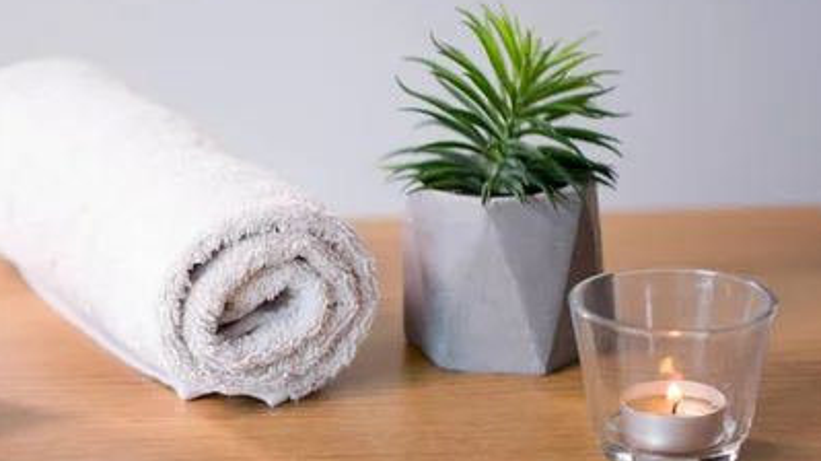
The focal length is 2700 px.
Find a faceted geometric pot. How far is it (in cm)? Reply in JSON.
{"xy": [496, 278], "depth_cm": 105.3}
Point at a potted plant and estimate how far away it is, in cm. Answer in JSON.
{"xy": [503, 200], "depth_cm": 104.8}
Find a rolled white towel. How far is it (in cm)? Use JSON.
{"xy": [163, 237], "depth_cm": 102.8}
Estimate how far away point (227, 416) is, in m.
1.03
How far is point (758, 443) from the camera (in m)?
0.99
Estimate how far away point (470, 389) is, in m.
1.05
